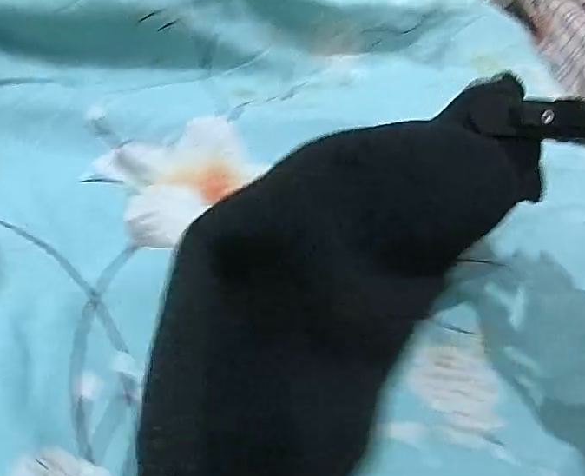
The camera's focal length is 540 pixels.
pixel <295, 366> depth (from camera):
17.5 cm
front-most of pixel <233, 451>, pixel <316, 267>:
pixel <233, 451>
pixel <441, 142> distance from pixel <295, 366>:
12.8 cm
Euclidean pixel <316, 267>–pixel <558, 391>:
16.6 cm
pixel <1, 440> depth from viewpoint:
15.0 cm
depth to pixel <441, 142>:
23.9 cm
camera-to-pixel <235, 434> distance:
15.5 cm
